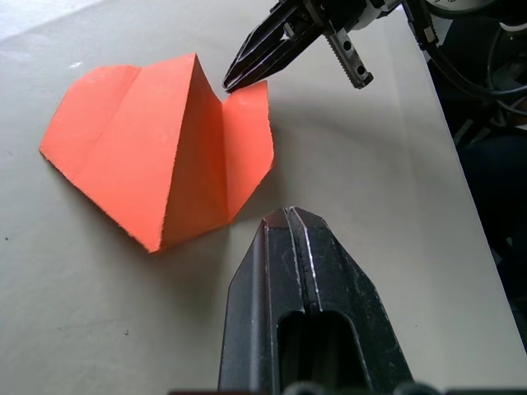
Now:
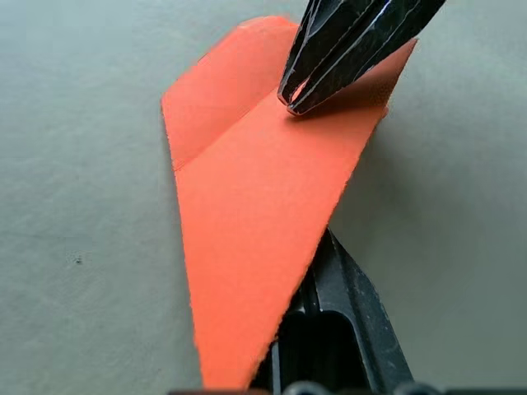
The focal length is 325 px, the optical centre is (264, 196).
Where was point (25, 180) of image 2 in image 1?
[57, 289]
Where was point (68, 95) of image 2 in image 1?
[68, 215]
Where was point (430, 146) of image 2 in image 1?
[342, 185]
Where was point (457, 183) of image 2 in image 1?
[368, 208]
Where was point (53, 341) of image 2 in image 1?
out of view
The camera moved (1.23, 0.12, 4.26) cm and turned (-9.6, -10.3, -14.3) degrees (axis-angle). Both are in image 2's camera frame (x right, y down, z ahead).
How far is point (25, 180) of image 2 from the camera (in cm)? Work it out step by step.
Match in image 1: (57, 289)
Lens distortion: small
Without the rotation = (57, 289) rotated by (9.6, 10.3, 14.3) degrees = (126, 186)
Disparity in x = 126 − 25 = 101 px
Pixels from centre = 126 − 264 = -138 px
Depth = (focal length × move right − pixels from centre × move ahead) / disparity = (325 × 1.23 − (-138) × 4.26) / 101 = (399.75 − (-587.88)) / 101 = 987.63 / 101 = 9.8 cm
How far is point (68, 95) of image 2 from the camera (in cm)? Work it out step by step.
Match in image 1: (68, 215)
Lens distortion: small
Without the rotation = (68, 215) rotated by (9.6, 10.3, 14.3) degrees = (146, 123)
Disparity in x = 146 − 68 = 78 px
Pixels from centre = 146 − 264 = -118 px
Depth = (focal length × move right − pixels from centre × move ahead) / disparity = (325 × 1.23 − (-118) × 4.26) / 78 = (399.75 − (-502.68)) / 78 = 902.43 / 78 = 11.6 cm
